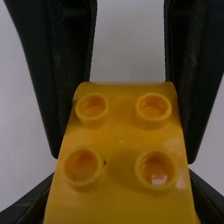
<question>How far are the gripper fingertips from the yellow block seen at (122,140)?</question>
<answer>Around 5.1 cm.</answer>
